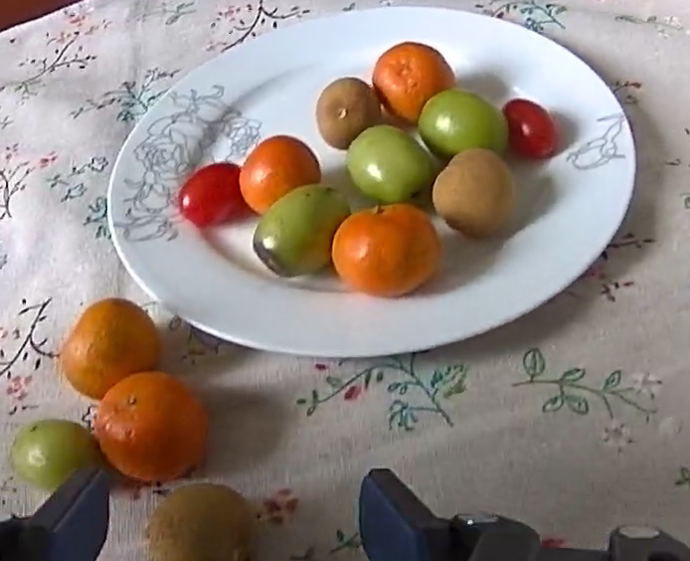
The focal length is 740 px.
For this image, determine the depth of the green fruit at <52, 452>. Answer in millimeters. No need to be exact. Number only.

201

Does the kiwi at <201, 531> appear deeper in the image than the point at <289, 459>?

nope

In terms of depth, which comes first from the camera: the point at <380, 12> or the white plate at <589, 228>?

white plate at <589, 228>

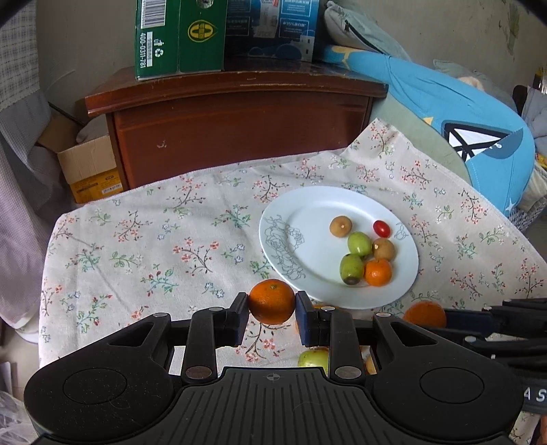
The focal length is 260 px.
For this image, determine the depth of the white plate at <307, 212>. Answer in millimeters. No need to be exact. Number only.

346

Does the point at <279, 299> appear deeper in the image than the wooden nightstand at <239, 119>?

nope

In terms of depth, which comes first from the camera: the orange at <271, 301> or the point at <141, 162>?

orange at <271, 301>

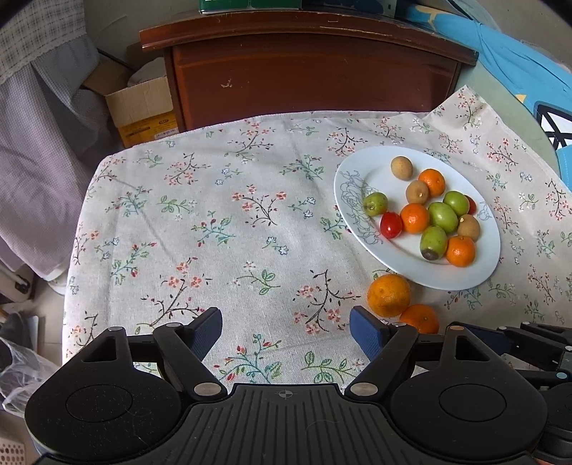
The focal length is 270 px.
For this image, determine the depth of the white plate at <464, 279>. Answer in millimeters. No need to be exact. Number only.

207

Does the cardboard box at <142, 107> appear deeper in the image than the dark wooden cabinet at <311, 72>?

yep

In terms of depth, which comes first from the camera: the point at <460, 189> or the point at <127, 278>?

point at <127, 278>

